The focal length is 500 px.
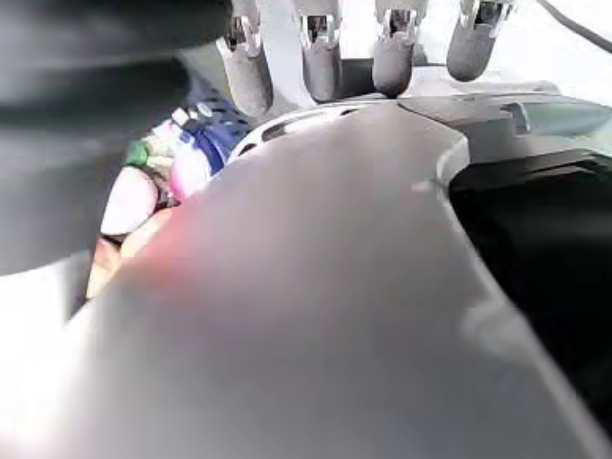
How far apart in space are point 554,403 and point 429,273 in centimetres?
2.6

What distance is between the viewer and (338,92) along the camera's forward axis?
0.565ft

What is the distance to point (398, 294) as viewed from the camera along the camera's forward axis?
0.076 m

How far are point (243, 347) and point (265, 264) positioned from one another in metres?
0.017

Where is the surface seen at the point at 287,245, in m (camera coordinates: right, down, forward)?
(-0.003, 0.003, 0.087)

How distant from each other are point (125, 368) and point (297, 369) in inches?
0.91

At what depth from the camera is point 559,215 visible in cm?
10.6

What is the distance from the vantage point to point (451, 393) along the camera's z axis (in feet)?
0.200

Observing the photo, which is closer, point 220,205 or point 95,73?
point 95,73

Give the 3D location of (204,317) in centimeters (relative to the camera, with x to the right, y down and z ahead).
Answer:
(-1.5, 1.3, 7.6)

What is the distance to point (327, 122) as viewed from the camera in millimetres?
137

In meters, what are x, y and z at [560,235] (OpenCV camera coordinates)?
(0.053, 0.001, 0.102)

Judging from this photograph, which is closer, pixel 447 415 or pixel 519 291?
pixel 447 415

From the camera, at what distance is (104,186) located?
0.206 feet

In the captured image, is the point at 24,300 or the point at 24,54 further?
the point at 24,300

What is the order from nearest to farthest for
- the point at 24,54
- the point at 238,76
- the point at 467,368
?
the point at 24,54 < the point at 467,368 < the point at 238,76

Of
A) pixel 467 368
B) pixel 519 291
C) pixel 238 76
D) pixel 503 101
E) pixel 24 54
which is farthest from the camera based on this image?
pixel 503 101

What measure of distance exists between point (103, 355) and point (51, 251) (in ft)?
0.058

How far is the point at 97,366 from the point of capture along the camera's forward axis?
72 mm

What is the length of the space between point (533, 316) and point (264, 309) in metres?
0.049

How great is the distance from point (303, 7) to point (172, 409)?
103 millimetres

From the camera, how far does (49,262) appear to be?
2.54 inches

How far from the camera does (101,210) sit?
0.066m
